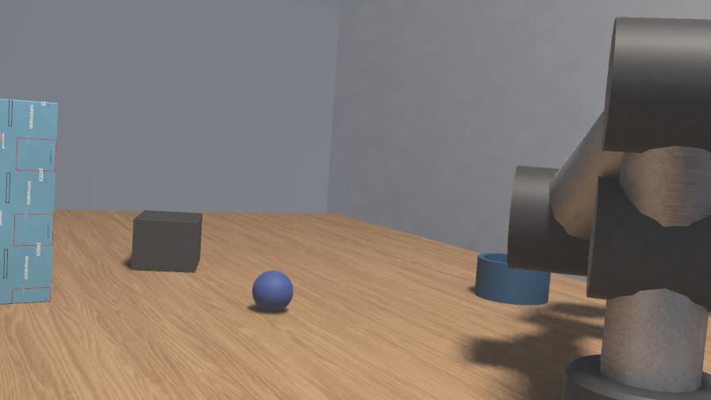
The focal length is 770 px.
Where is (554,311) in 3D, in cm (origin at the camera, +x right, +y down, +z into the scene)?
(23.3, 13.1, 90.4)

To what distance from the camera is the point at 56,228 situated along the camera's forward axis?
1284mm

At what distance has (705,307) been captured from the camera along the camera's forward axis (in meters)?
0.514

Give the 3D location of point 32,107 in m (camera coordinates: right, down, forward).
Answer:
(-0.315, -0.090, 0.753)

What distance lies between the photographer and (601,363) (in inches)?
21.70

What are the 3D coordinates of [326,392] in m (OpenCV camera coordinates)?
(-0.021, 0.142, 0.568)

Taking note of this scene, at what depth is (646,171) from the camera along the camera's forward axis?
0.493 meters

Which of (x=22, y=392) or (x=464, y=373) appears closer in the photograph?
(x=22, y=392)

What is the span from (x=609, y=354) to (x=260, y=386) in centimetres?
25.1

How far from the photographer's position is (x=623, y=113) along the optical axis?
46.7 cm

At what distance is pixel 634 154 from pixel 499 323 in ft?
1.194

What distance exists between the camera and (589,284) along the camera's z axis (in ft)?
1.713

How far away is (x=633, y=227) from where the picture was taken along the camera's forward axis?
1.649 feet

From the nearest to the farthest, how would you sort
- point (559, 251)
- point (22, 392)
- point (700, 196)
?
point (700, 196) < point (22, 392) < point (559, 251)

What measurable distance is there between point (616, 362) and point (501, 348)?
0.670 feet

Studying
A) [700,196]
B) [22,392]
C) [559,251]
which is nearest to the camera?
[700,196]

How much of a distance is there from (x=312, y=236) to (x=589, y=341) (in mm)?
709

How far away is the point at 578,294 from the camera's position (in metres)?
1.023

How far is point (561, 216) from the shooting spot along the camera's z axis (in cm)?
59.5

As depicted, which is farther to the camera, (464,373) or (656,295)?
(464,373)

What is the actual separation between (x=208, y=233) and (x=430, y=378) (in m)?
0.795

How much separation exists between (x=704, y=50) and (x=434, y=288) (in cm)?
58.5
